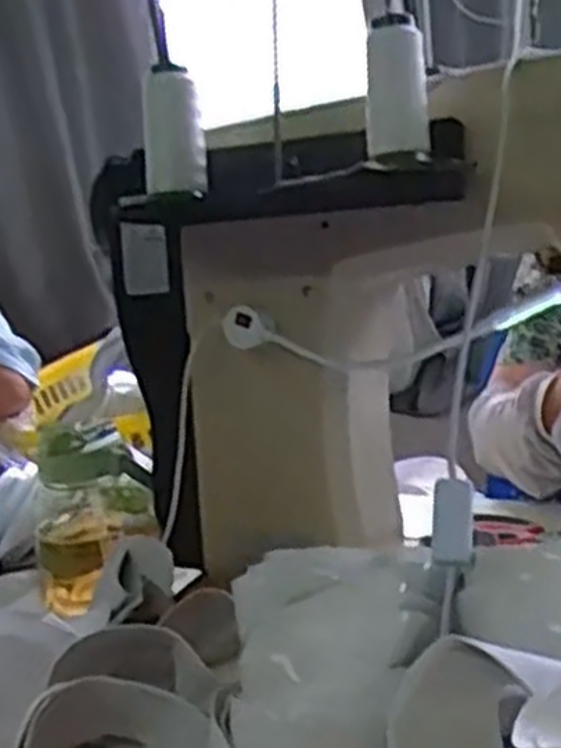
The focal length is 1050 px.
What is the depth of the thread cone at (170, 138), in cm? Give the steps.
Endpoints: (171, 64), (176, 192)
True size ≈ 10.4 cm
Apparent size = √((176 - 171)² + (192 - 64)²) = 128 px
Distance from the camera = focal length · true size / apparent size = 1050 · 10.4 / 128 = 85.3 cm
